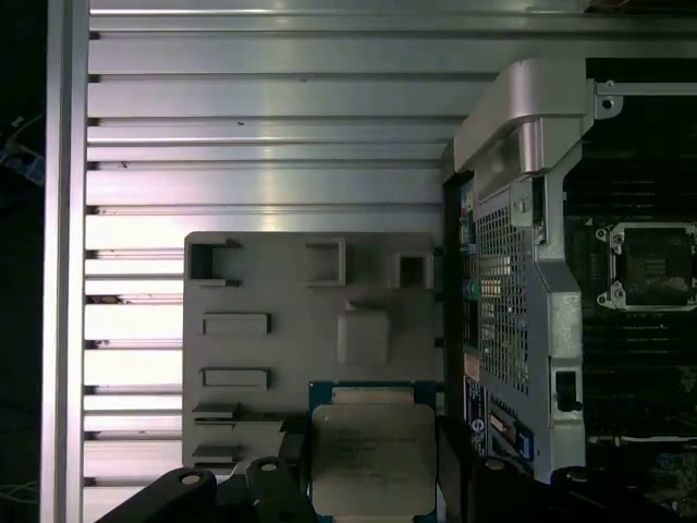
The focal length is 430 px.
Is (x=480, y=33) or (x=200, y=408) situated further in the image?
(x=480, y=33)

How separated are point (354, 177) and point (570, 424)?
25.6 centimetres

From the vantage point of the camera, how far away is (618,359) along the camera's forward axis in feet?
1.19

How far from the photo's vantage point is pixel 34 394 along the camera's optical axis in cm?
116.7

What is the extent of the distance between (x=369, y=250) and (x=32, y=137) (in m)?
1.26

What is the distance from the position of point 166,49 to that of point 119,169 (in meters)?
0.12

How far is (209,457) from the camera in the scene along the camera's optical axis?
34.7 cm

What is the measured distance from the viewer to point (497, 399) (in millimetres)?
286

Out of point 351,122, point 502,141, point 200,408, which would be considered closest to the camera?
point 502,141

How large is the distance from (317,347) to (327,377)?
2.7 centimetres

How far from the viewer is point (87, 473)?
0.38 metres

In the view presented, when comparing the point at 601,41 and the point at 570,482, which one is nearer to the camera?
the point at 570,482

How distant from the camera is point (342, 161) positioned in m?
0.38

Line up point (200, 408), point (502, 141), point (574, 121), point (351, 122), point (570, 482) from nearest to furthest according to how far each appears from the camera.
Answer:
point (570, 482) < point (574, 121) < point (502, 141) < point (200, 408) < point (351, 122)

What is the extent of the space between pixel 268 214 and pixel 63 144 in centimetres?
19.6

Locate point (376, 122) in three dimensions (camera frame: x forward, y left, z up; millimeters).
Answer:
(386, -25, 129)

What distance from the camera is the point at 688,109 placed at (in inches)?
9.52

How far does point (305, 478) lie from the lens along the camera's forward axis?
13.3 centimetres

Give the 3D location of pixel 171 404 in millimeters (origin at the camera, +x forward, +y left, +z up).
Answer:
(377, 156, -121)

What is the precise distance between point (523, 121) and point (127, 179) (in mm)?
329

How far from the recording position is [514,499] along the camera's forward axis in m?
0.10

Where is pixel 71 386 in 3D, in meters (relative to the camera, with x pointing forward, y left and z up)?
(0.374, 0.243, -0.105)

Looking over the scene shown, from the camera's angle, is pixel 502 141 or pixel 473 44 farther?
pixel 473 44
